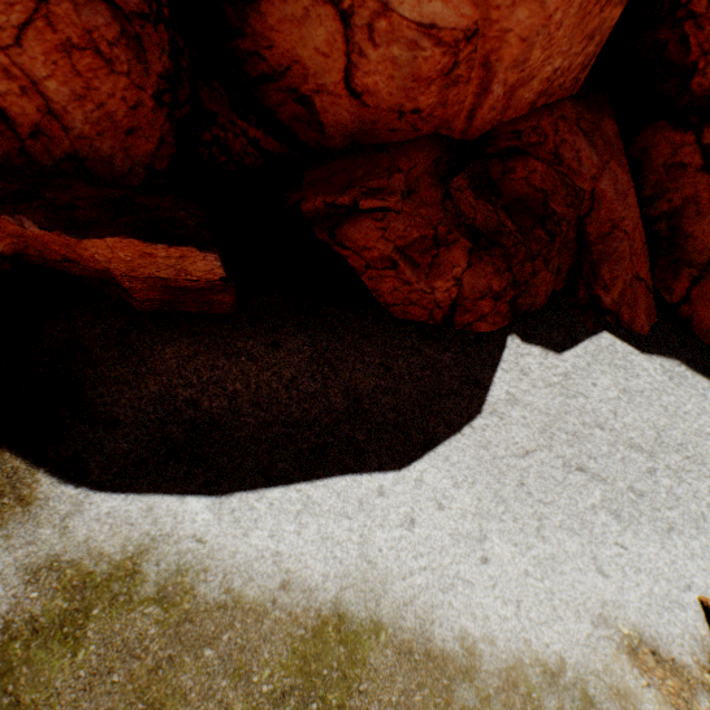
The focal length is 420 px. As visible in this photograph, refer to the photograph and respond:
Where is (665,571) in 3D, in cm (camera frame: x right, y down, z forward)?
(664, 460, 875)

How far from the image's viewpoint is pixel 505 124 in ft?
40.9

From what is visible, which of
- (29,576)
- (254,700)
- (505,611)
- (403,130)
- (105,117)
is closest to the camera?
(254,700)

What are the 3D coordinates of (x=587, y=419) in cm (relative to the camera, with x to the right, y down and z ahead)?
(598, 163, 1043)

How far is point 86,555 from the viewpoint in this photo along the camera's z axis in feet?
22.3

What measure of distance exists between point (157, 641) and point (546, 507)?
740 cm

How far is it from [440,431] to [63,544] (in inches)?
275

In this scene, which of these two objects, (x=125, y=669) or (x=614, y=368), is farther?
(x=614, y=368)

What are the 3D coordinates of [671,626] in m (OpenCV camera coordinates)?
(6.19, 5.26, 8.04)

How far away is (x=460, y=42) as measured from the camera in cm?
1085

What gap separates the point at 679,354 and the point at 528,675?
1179 cm

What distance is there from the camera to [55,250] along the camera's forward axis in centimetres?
736

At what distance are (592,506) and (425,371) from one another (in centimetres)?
472

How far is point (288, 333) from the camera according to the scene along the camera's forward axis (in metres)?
9.59

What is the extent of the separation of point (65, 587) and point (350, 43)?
1354 cm

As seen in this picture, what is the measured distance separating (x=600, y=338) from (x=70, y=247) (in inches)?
519

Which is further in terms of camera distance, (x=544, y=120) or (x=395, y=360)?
(x=544, y=120)

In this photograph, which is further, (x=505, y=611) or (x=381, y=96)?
(x=381, y=96)

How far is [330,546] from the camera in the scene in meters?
7.46

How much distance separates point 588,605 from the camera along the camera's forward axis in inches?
305

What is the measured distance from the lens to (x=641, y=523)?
30.5 ft

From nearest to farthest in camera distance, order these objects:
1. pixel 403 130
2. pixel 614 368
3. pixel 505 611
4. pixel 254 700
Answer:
1. pixel 254 700
2. pixel 505 611
3. pixel 614 368
4. pixel 403 130

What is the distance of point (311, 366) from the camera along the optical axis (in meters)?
9.50
